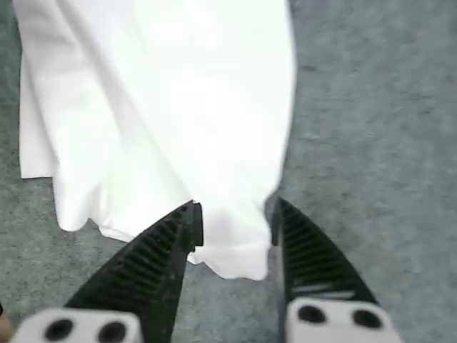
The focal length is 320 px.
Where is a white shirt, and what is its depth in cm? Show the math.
Position in the image: (179, 107)
Edges: (19, 140), (287, 140)
Apparent size = 287 - 19 = 268 px
Real size ≈ 16.3 cm
Depth = focal length · real size / apparent size = 320 · 16.3 / 268 = 19.5 cm
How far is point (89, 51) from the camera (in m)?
0.182
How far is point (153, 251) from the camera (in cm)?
10.2
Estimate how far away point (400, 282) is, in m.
0.276
